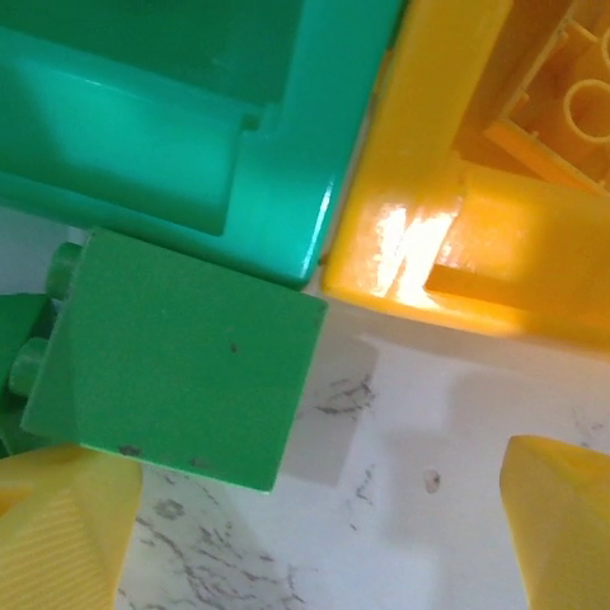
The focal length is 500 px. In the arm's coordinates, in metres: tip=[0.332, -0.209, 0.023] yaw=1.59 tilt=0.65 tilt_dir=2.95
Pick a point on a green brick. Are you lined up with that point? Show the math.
Green brick: pixel (178, 357)
Where the gripper would land, going straight down: (310, 446)
Offset right in the picture ≈ -0.024 m
Offset up in the picture ≈ 0.018 m
Picture right, in the arm's axes = (cos(yaw), sin(yaw)) = (cos(1.59), sin(1.59)) = (-0.019, 1.000)
Picture up, in the arm's axes = (-sin(yaw), cos(yaw)) = (-1.000, -0.019)
Move = offset right * picture right + offset up * picture up = -0.024 * (-0.019, 1.000) + 0.018 * (-1.000, -0.019) = (-0.018, -0.024) m
New position = tip + move = (0.332, -0.209) + (-0.018, -0.024) = (0.314, -0.233) m
Length of the move = sqrt((-0.018)^2 + (-0.024)^2) = 0.030 m
Lined up (within 0.02 m)? 0.030 >= 0.02, so no
